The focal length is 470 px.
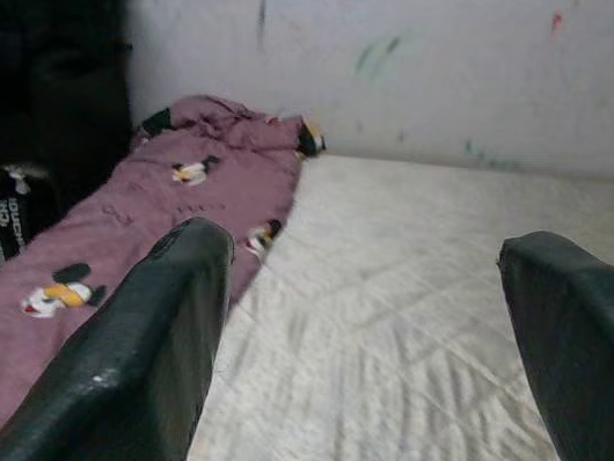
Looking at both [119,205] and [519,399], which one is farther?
[119,205]

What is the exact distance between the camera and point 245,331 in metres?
0.704

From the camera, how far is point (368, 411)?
0.584 metres

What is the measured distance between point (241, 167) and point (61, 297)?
515 mm

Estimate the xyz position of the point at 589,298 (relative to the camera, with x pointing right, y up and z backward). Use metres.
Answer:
(0.042, -0.010, -0.069)

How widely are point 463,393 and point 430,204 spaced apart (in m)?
0.553

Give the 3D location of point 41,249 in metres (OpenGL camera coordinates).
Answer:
(-0.473, -0.034, -0.863)

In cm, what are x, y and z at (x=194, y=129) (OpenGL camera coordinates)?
(-30.4, 27.4, -128.7)

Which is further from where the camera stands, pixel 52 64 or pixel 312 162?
pixel 312 162

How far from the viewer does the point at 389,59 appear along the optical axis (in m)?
1.221

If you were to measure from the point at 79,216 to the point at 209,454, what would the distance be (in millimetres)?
603

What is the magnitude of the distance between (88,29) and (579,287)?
1195 millimetres

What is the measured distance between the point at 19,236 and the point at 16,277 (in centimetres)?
52.5

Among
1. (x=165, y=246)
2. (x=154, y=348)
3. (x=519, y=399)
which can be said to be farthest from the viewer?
(x=519, y=399)

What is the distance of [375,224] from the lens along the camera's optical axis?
0.994m

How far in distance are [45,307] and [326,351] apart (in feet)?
1.395

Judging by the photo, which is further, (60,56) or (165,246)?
(60,56)

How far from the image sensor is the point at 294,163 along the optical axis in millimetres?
1184

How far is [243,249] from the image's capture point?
2.786ft

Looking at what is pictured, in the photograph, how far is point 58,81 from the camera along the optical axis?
1.102 m

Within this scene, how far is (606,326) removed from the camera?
0.064 metres

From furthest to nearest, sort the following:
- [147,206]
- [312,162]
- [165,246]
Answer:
[312,162], [147,206], [165,246]

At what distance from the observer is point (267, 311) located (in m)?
0.746
